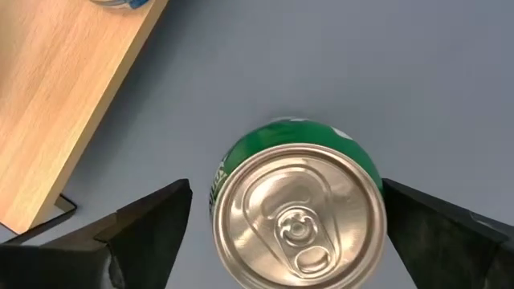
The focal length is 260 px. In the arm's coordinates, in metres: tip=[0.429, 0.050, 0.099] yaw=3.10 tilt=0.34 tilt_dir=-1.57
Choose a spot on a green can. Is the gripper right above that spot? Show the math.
Green can: at (299, 210)
Going straight down, the gripper lands at: (283, 192)
Error right in the picture ≈ 0.003 m
Error up in the picture ≈ -0.002 m
Picture right, in the arm's axes = (cos(yaw), sin(yaw)) = (cos(3.10), sin(3.10)) = (-0.999, 0.042)
Picture up, in the arm's axes = (-sin(yaw), cos(yaw)) = (-0.042, -0.999)
Move = error right × picture right + error up × picture up = 0.003 × (-0.999, 0.042) + (-0.002) × (-0.042, -0.999) = (-0.003, 0.002) m
Target = tip + move = (0.429, 0.050) + (-0.003, 0.002) = (0.426, 0.052) m
Length of the move = √((-0.003)² + 0.002²) = 0.004 m
Lined up (within 0.02 m)? 0.004 < 0.02, so yes
